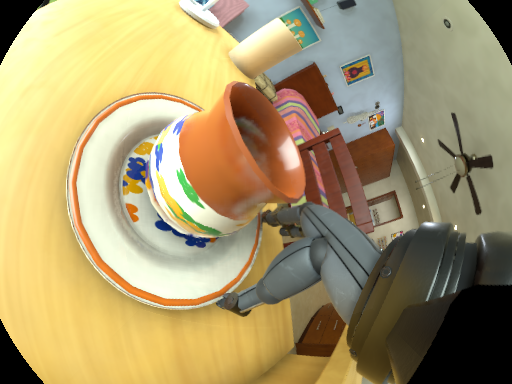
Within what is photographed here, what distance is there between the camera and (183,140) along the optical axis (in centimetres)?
7.2

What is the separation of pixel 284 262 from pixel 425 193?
4905 mm

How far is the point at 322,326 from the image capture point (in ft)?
4.933

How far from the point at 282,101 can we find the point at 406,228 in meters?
6.035

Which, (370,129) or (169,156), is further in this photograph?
(370,129)

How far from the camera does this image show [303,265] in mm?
72

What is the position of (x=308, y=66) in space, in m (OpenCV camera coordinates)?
(0.822, -1.966, 2.111)

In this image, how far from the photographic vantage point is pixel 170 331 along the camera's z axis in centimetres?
8.0

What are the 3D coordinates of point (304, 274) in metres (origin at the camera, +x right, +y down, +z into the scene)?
(0.022, 0.038, 0.071)

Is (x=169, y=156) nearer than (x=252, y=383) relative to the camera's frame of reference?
Yes

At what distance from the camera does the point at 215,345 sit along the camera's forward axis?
0.327ft

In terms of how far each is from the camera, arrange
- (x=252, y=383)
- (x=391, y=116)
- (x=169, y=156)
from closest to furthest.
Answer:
(x=169, y=156) < (x=252, y=383) < (x=391, y=116)

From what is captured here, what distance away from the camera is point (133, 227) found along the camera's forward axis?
8.7 cm

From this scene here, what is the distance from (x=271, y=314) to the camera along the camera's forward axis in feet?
0.545

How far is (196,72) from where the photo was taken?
198 mm

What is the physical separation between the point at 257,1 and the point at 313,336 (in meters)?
4.012

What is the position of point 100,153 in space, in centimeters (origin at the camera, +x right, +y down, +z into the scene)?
(-9.2, -2.3, 7.1)

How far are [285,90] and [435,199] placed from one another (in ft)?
13.997

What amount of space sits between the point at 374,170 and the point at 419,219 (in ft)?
8.335

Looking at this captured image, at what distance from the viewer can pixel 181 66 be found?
0.174 m

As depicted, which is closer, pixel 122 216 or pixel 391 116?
pixel 122 216

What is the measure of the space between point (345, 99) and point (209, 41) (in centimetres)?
349.2

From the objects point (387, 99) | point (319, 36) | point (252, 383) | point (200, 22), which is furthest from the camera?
point (387, 99)
